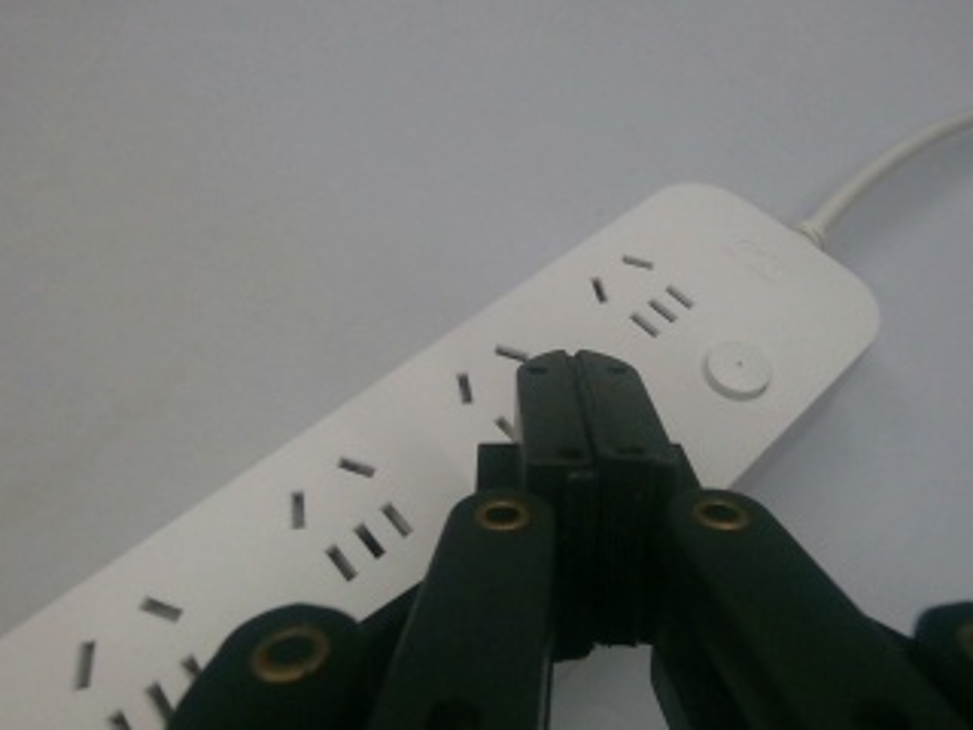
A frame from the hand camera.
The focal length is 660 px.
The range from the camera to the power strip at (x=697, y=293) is 16 centimetres.
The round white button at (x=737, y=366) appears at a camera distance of 15 centimetres.
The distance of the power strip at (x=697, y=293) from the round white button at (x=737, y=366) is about 2 centimetres.
